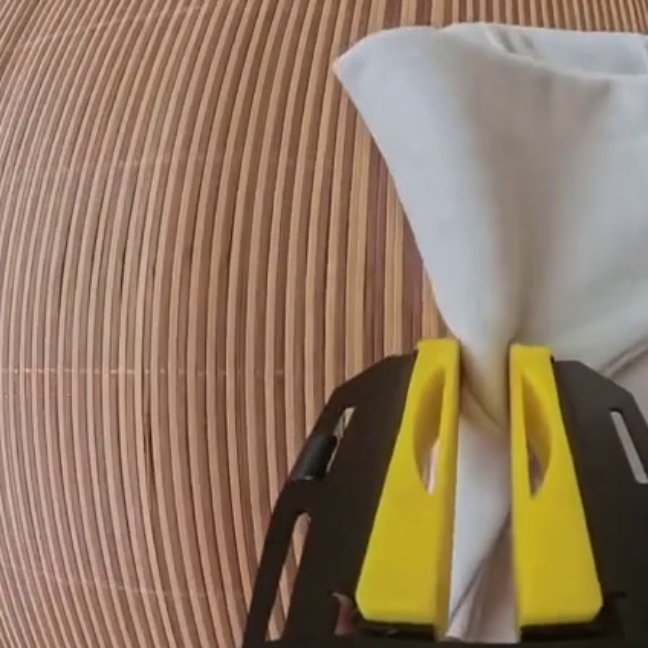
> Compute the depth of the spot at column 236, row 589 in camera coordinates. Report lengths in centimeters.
17.9 cm
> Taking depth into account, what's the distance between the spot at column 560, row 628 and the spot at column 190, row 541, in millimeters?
172 mm
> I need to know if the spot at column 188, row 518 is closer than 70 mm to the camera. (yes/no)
no
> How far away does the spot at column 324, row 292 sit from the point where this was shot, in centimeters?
19.5 cm
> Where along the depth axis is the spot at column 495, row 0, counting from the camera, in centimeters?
21.9 cm
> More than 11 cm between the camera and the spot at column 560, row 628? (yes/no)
no
